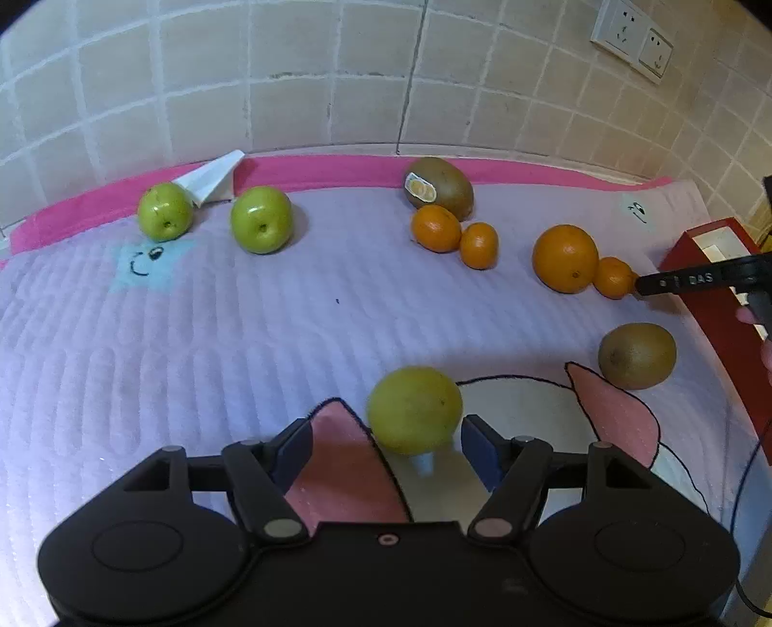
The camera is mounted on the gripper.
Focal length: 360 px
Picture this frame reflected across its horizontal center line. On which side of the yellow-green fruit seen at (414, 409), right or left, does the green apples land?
left

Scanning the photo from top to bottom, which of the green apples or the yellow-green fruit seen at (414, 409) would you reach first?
the green apples

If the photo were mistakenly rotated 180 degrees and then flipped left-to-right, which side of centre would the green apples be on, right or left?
left

